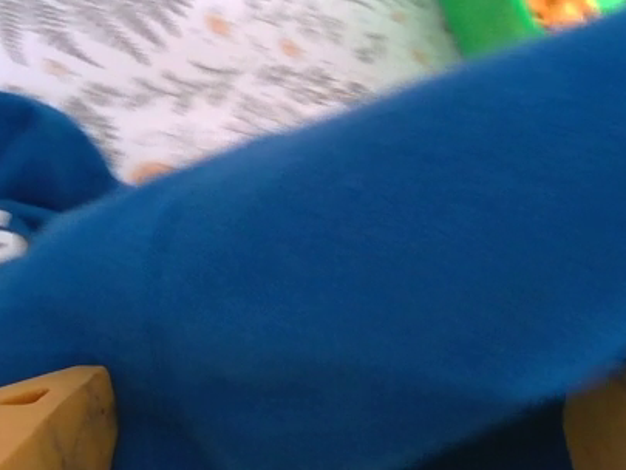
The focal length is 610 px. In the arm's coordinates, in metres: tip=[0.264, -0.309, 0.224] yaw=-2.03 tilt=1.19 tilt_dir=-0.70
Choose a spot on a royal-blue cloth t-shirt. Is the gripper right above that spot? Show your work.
Royal-blue cloth t-shirt: at (427, 260)
Spot straight below the gripper: (339, 393)
Error right in the picture ≈ -0.007 m (measured parallel to the ground, though from here the point appears right of the landing spot)
Error up in the picture ≈ 0.005 m
Picture right, in the arm's axes = (cos(yaw), sin(yaw)) = (cos(-2.03), sin(-2.03)) = (-0.443, -0.896)
Picture up, in the arm's axes = (-sin(yaw), cos(yaw)) = (0.896, -0.443)
Move = error right × picture right + error up × picture up = -0.007 × (-0.443, -0.896) + 0.005 × (0.896, -0.443) = (0.008, 0.004) m
New position = tip + move = (0.264, -0.309) + (0.008, 0.004) = (0.272, -0.305) m
Length of the move = √(0.008² + 0.004²) = 0.009 m
Lined up (within 0.02 m)? 0.009 < 0.02, so yes
